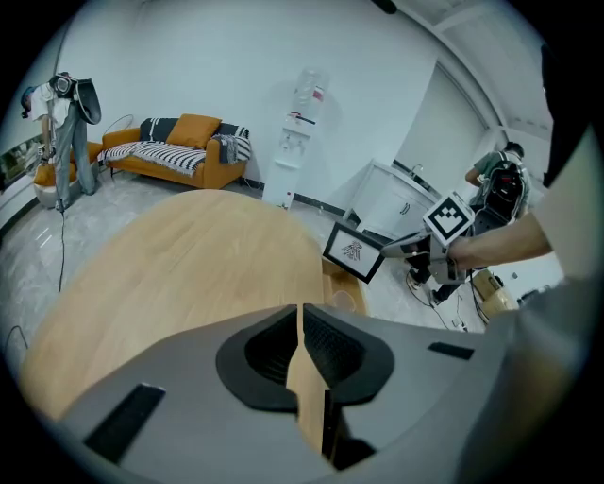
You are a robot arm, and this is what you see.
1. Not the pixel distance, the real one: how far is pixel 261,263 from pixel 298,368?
0.205 m
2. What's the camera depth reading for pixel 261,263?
0.296 m
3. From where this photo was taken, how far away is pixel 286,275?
0.294 m
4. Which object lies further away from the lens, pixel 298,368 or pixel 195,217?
pixel 195,217
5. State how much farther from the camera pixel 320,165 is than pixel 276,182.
0.218 m
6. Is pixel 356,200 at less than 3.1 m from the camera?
yes
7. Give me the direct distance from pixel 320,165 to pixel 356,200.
0.600 m
